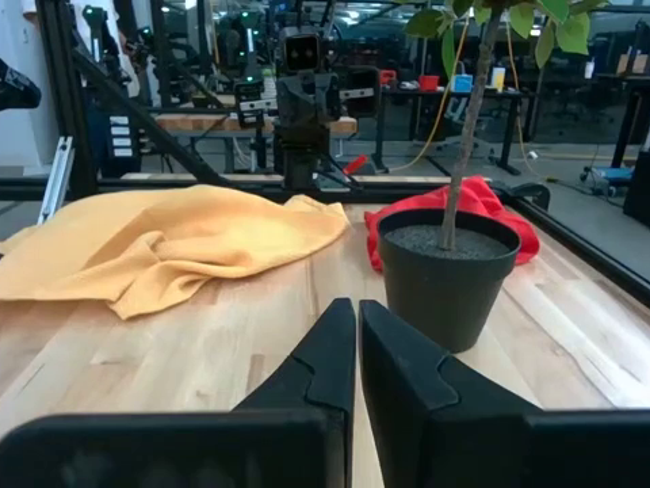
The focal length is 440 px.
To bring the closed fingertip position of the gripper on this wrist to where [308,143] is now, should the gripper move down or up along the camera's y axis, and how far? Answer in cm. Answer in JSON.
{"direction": "up", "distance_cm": 18.6}

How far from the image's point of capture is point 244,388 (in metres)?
0.34

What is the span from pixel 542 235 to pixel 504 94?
414.8cm

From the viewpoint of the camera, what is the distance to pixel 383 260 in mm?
383

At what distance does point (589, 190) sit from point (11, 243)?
14.807ft

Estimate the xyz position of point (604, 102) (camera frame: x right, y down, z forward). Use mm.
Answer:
(2965, -1501, 4651)

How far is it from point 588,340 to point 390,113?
4.87 metres

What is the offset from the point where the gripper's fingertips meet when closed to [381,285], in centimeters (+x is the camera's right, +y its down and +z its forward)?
(5.3, 2.8, 39.1)

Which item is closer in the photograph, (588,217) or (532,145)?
(588,217)

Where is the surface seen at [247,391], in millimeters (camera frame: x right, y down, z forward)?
(-60, 112, 338)

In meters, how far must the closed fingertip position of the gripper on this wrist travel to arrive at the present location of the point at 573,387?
0.32

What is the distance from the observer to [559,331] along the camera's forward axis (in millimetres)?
421

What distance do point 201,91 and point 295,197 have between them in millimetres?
1612

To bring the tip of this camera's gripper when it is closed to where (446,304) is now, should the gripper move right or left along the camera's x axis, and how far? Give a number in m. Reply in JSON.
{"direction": "right", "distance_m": 0.087}

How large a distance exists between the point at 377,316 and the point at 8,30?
14.051ft

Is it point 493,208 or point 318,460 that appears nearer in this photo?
point 318,460

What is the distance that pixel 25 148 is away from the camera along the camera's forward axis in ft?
11.47

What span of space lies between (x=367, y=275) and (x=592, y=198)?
13.077ft

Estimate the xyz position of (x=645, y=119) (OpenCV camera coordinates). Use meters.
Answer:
(3.117, -1.206, 4.265)

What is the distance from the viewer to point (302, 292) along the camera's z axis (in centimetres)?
47.9

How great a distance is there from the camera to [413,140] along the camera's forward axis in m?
5.16

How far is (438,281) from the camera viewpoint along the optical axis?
0.34 metres

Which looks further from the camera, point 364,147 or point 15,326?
point 364,147

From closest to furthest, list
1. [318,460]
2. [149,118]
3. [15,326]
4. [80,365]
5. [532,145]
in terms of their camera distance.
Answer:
[318,460] < [80,365] < [15,326] < [149,118] < [532,145]

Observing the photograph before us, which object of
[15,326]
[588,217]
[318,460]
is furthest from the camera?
[588,217]

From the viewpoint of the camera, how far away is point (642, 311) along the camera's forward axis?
45.6 centimetres

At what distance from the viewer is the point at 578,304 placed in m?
0.47
